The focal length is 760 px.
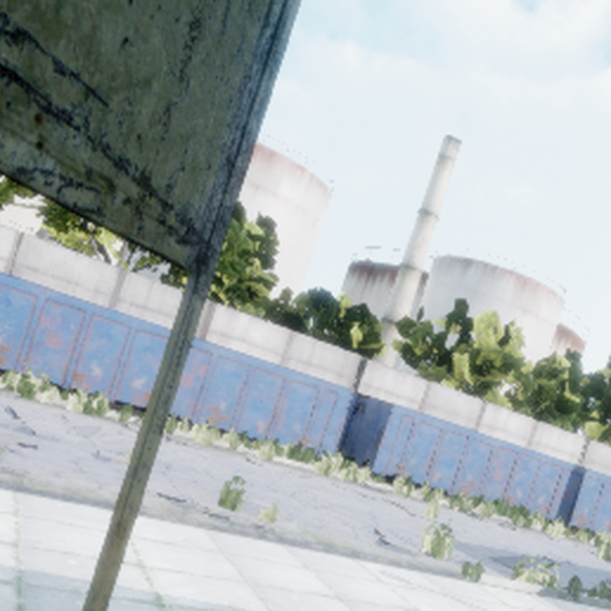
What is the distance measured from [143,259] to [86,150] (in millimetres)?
27958

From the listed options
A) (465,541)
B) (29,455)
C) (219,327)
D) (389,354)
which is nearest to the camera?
(29,455)

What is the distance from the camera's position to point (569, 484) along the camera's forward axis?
2396cm

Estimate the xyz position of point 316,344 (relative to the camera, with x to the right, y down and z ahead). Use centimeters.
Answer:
(54, 158, 2858)

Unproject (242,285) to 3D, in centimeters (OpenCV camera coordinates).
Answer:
(-257, -62, 3743)

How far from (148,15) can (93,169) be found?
334 mm

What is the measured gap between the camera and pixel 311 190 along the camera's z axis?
200 ft

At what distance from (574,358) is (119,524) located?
38.8 m

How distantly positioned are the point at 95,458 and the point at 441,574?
18.0ft

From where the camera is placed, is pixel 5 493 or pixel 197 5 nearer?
pixel 197 5

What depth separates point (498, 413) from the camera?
31.1m

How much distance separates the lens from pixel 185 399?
20.1 metres

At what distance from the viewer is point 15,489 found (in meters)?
8.74

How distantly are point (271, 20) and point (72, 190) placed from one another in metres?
0.82

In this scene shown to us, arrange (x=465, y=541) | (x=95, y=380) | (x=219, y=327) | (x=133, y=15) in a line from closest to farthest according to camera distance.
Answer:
(x=133, y=15) → (x=465, y=541) → (x=95, y=380) → (x=219, y=327)

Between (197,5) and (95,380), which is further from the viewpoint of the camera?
(95,380)

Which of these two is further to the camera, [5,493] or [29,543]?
[5,493]

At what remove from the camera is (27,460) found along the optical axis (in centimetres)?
1049

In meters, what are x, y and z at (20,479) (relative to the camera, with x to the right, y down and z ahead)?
(-3.13, 2.06, 9.27)

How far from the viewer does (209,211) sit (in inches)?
85.1

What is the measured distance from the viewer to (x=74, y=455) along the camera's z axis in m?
11.8

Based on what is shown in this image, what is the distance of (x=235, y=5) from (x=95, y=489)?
28.5 ft

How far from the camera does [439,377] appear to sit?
112 ft
